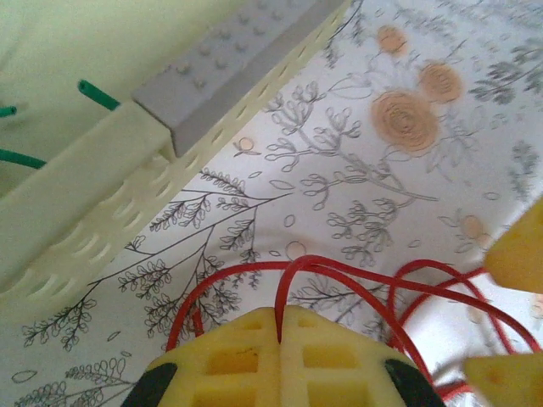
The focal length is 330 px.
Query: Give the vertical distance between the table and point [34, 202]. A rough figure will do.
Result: approx. 0.08 metres
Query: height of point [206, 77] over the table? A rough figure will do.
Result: approx. 0.08 metres
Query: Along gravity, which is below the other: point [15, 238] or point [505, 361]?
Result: point [505, 361]
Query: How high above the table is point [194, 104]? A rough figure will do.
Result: approx. 0.08 metres
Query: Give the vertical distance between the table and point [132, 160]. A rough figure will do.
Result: approx. 0.08 metres
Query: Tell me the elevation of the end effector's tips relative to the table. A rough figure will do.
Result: approx. 0.04 metres
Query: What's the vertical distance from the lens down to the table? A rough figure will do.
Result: approx. 0.14 metres
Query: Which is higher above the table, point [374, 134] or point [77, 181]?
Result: point [77, 181]
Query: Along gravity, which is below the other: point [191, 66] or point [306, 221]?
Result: point [306, 221]
